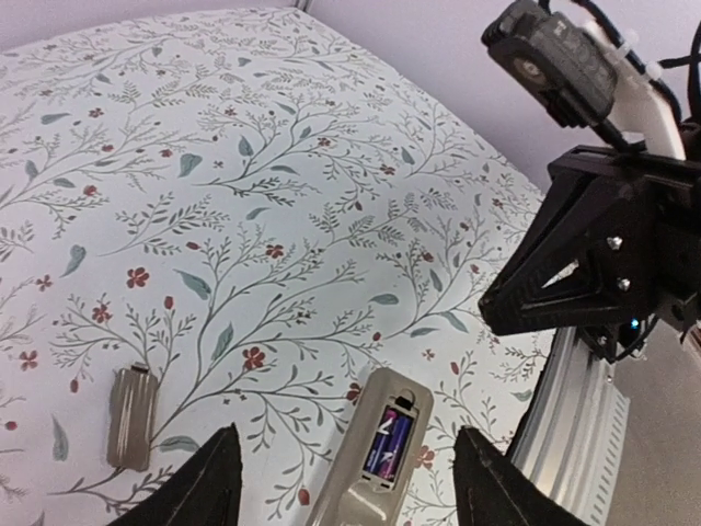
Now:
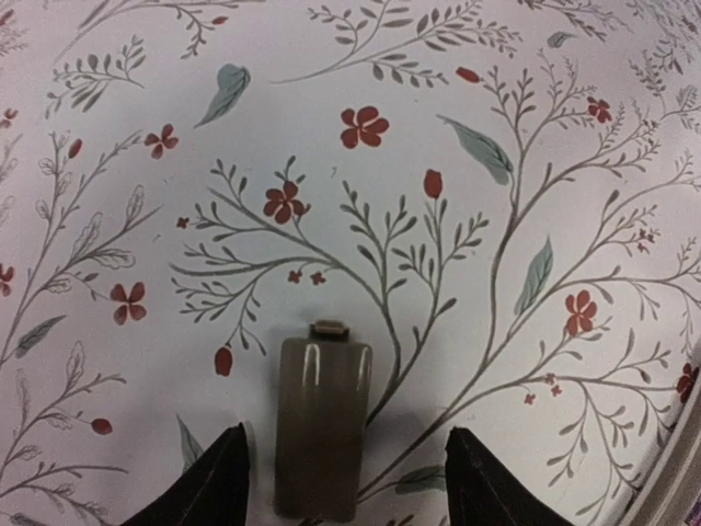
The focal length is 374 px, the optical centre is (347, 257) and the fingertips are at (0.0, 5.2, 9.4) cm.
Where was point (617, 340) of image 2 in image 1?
[283, 371]
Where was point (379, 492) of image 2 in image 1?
[151, 451]
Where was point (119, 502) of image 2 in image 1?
[20, 469]
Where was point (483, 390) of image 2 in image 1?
[198, 397]
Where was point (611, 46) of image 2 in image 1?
[297, 208]
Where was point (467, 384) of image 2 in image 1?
[188, 393]
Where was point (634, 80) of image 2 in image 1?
[310, 226]
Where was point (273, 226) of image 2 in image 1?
[96, 324]
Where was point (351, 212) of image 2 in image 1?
[130, 317]
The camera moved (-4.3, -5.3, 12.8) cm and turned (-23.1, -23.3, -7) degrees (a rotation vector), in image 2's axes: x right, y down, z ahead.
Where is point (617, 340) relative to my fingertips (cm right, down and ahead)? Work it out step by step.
Same point in image 1: (283, 371)
Lens distortion: too large to triangulate
Depth ≈ 10.8 cm
Right of the camera ≈ 9.7 cm
Down from the camera ≈ 3.0 cm
From the fingertips = (right, down, depth) - fingertips = (9.7, 3.0, 10.8) - (0.0, 5.2, 9.4) = (9.7, -2.2, 1.4) cm
Would the fingertips close on that exact spot? no
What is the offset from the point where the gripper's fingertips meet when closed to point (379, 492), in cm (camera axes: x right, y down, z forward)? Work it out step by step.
Same point in image 1: (151, 451)
Lens distortion: noticeable, but triangulation still works here
Corrected for the turn = (151, 451) rotated by (23.1, 23.3, 7) degrees = (320, 262)
Disparity in y = 262 - 492 = -230 px
Pixels from centre = 262 - 257 = 5 px
Depth = (focal length × move down - pixels from centre × move ahead) / disparity = (374 × (-5.3) - 5 × 12.8) / (-230) = (-1982.2 - 64) / (-230) = -2046.2 / (-230) = 8.9 cm
Right of the camera ≈ 0.9 cm
Down from the camera ≈ 6.4 cm
From the fingertips = (right, down, depth) - fingertips = (0.9, 6.4, 8.9) - (0.0, 5.2, 9.4) = (0.9, 1.2, -0.5) cm
Would the fingertips close on that exact spot? yes
